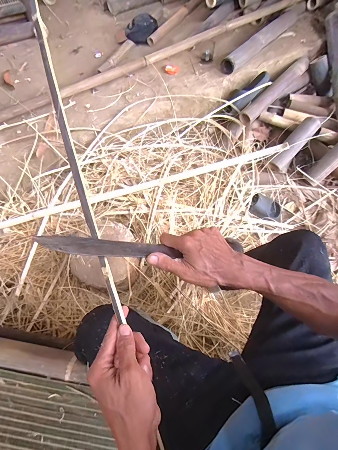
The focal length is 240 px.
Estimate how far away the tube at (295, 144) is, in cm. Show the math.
Edges: (317, 118), (277, 168)
Actual span: about 30.7 cm
Span in pixels = sqrt((317 - 277)^2 + (168 - 118)^2) = 64 px
Depth = focal length * actual span / span in pixels = 240 * 30.7 / 64 = 115.1 cm
